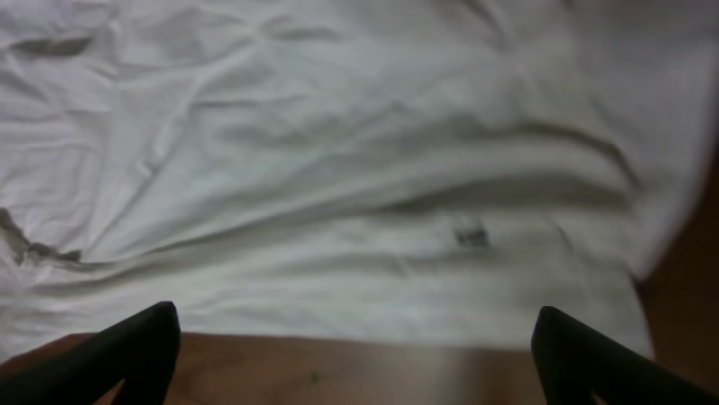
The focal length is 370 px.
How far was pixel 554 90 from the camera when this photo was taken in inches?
7.01

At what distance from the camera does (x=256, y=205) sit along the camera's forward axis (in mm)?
233

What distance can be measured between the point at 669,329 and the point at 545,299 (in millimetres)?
68

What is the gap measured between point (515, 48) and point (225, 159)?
0.176 metres

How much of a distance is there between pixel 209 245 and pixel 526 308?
211mm

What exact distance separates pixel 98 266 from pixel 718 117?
1.366 ft

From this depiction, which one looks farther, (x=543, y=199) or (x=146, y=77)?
(x=146, y=77)

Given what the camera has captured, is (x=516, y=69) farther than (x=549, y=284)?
No

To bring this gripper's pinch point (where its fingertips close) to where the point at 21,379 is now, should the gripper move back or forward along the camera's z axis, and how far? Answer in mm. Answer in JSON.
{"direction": "back", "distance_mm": 37}

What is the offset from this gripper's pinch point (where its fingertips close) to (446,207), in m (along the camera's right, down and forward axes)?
(0.053, -0.031, 0.117)

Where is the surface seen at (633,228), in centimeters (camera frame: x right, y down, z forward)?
(14.8, 1.5, 19.2)

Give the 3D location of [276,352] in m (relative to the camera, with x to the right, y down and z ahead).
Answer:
(-0.064, 0.123, 0.295)

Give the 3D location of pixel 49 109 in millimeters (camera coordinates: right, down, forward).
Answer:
(-215, -64, 254)

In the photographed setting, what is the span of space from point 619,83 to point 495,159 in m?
0.064

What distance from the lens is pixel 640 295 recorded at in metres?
0.205

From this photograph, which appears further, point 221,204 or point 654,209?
point 221,204

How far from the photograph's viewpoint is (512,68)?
7.04 inches

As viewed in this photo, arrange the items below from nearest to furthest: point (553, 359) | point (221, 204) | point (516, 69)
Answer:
1. point (553, 359)
2. point (516, 69)
3. point (221, 204)

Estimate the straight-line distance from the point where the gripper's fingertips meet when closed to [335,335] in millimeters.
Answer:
190

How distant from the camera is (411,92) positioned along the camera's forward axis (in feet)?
0.639

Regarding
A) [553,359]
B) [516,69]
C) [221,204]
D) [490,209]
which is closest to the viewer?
[553,359]

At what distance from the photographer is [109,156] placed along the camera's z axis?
0.824ft

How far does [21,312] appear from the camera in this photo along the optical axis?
0.362 m

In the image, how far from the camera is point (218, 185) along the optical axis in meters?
0.235

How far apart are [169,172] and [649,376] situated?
0.254 meters

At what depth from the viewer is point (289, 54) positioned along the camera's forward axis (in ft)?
0.666

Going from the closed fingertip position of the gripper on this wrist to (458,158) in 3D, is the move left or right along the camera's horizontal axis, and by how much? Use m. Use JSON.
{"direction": "right", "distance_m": 0.057}
